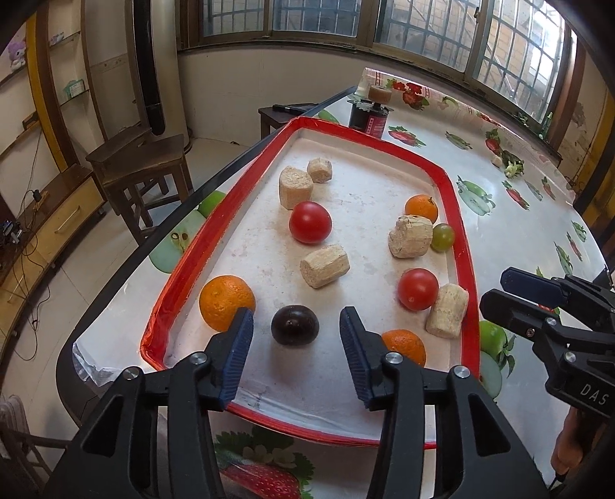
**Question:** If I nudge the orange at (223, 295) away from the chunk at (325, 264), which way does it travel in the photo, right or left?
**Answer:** Left

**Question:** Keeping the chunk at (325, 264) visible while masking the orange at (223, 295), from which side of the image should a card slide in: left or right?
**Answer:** Left

